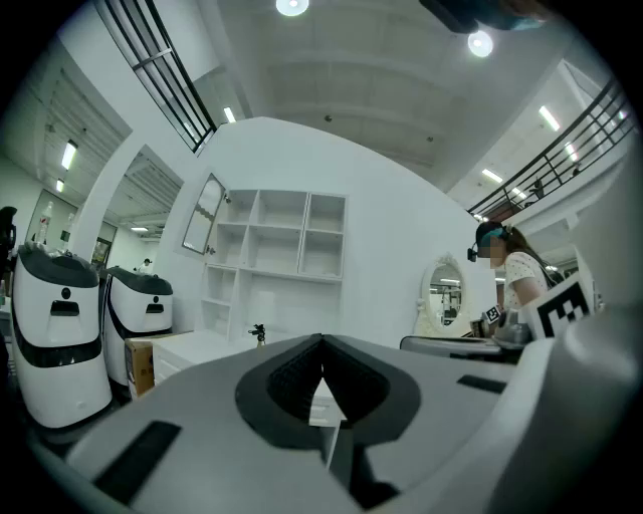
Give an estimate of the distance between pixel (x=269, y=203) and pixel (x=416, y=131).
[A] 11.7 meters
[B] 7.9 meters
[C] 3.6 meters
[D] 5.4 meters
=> D
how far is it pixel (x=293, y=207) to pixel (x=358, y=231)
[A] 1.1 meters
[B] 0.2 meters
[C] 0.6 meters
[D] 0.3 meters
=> C
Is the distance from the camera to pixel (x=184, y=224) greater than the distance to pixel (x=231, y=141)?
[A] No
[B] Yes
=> A
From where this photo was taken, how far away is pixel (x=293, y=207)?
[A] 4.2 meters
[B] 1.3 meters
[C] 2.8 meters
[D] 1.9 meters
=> B
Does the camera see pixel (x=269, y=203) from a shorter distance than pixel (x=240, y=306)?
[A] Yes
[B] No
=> B
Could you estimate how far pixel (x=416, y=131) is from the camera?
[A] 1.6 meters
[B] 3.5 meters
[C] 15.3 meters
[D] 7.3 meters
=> B
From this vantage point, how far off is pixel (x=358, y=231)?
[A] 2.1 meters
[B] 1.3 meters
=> B
